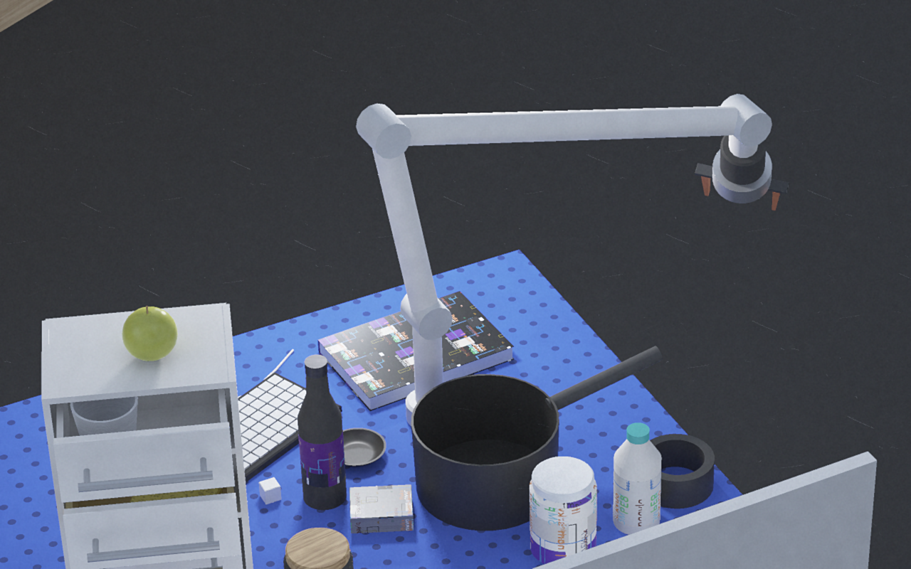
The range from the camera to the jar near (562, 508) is 11.6 feet.
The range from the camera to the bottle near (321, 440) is 12.0 feet.
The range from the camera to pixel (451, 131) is 11.8 feet.
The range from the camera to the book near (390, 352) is 13.0 feet.
